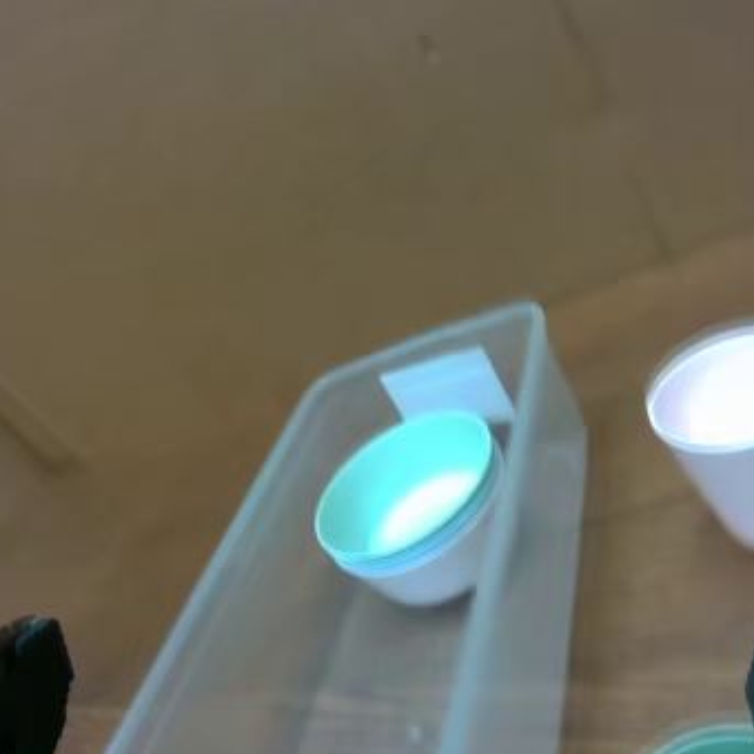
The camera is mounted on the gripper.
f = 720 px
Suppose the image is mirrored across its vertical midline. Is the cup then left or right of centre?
left

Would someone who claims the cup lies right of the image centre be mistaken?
no

